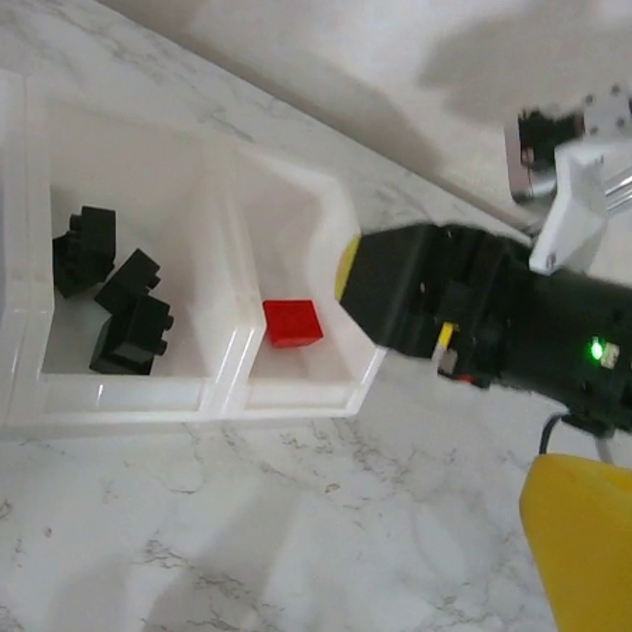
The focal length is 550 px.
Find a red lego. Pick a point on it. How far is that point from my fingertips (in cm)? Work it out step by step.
Where the fingertips would meet: at (243, 480), depth ≈ 9.5 cm
Red lego: at (292, 322), depth ≈ 41.0 cm
Ahead = object depth - fingertip depth = 41.0 - 9.5 = 31.5 cm
Right of the fingertips ≈ 3.9 cm
Down from the fingertips ≈ -1.9 cm
Straight-line distance = sqrt(ahead^2 + right^2 + down^2) = sqrt(31.5^2 + 3.9^2 + (-1.9)^2) = 31.8 cm
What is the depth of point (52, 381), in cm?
26.9
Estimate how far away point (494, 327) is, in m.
0.23
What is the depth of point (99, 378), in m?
0.28
